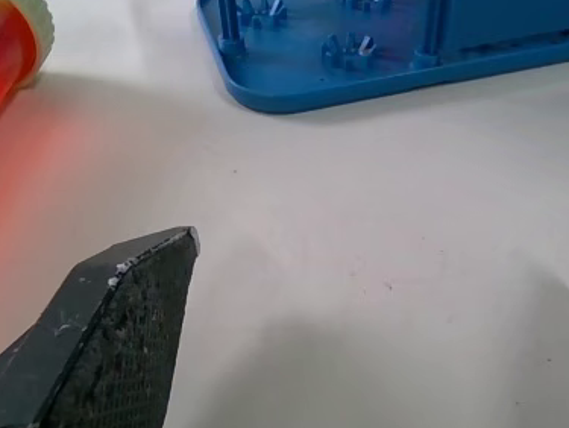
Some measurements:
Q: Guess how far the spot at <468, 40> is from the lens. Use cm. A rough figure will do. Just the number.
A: 16
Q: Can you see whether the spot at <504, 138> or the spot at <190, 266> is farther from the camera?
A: spot at <504, 138>
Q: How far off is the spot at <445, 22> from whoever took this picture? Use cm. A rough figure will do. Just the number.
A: 15
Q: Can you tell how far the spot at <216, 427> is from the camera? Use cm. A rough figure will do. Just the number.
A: 10
